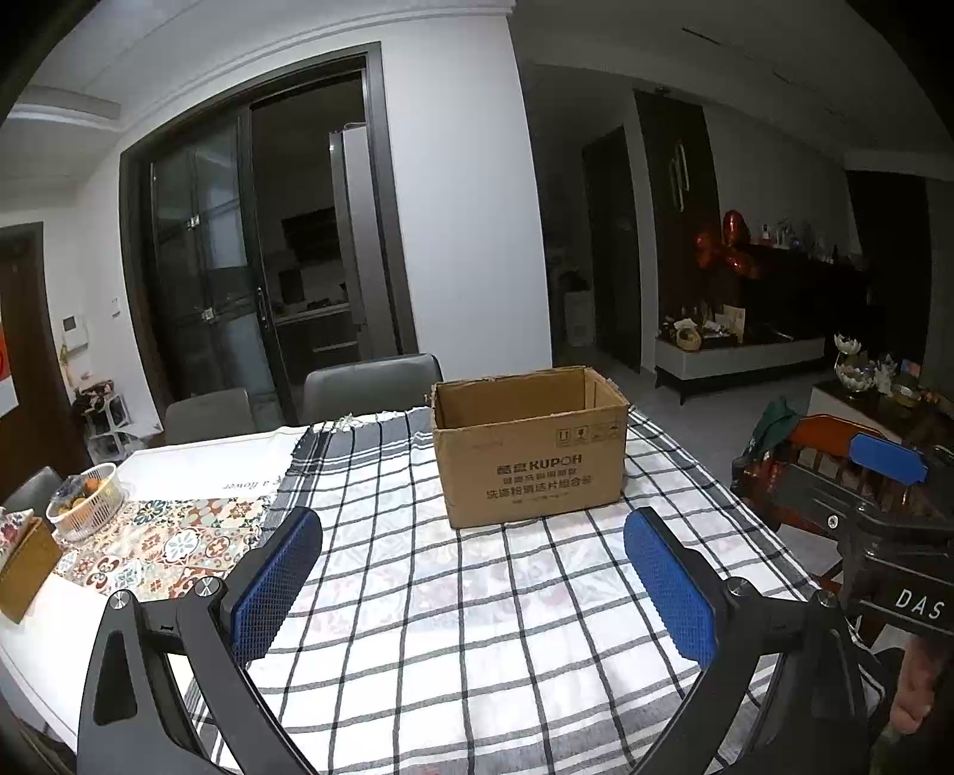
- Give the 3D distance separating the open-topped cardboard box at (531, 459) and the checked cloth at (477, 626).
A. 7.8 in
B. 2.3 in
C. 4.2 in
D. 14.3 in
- A
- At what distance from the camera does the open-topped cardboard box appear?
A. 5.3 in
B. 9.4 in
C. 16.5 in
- C
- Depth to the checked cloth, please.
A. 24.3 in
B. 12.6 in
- B
